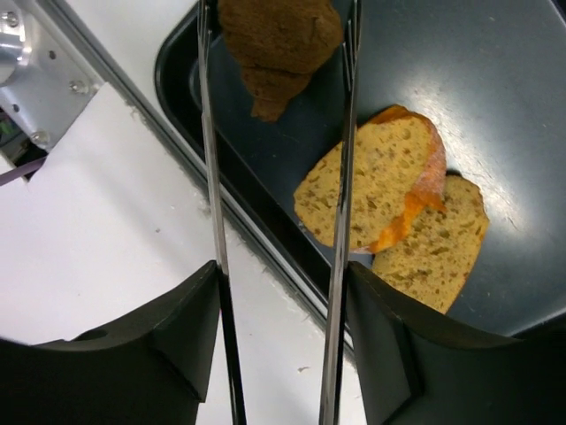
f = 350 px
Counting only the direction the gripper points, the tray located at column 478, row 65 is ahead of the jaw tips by 12.8 cm.
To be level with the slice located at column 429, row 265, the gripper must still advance 4.5 cm.
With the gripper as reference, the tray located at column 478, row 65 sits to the right.
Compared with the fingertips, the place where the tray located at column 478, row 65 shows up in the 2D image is higher.
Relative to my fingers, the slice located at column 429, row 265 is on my right.
